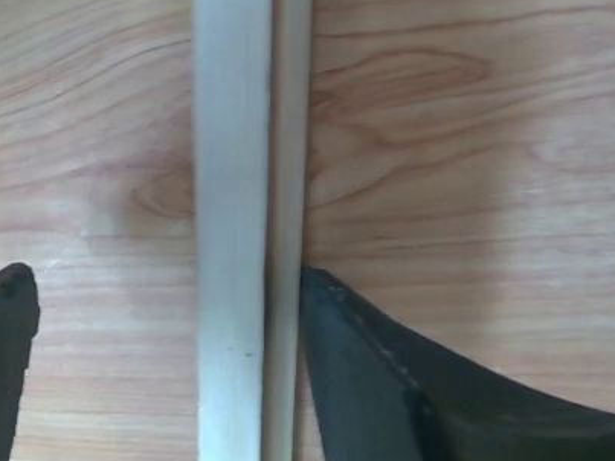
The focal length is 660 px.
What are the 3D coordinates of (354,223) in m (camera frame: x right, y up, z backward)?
(0.010, 0.002, -0.147)

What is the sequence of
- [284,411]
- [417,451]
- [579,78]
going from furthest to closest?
[284,411] > [579,78] > [417,451]

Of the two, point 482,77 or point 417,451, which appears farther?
point 482,77

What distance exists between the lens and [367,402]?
10.1 centimetres

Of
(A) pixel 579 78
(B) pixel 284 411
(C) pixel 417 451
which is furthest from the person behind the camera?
(B) pixel 284 411

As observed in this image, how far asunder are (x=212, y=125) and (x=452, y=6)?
5.1cm

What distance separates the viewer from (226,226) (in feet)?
0.447

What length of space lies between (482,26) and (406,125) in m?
0.023

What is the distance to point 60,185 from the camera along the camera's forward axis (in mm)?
157

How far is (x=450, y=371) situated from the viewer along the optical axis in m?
0.090

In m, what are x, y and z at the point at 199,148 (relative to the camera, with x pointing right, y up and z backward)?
(-0.023, 0.017, -0.133)

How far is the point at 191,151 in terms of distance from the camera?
0.148 meters

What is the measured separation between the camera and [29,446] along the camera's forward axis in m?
0.188

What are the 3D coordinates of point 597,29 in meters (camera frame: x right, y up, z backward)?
(0.052, 0.037, -0.127)

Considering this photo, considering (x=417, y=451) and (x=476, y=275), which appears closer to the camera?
(x=417, y=451)

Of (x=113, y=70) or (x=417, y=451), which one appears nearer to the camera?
(x=417, y=451)

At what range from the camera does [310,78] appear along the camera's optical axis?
0.453 feet

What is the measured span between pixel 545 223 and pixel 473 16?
4.4 centimetres

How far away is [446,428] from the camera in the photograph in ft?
0.228

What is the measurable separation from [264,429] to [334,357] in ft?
0.130

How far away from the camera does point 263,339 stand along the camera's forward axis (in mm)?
144

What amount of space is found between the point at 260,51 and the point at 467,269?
64 mm
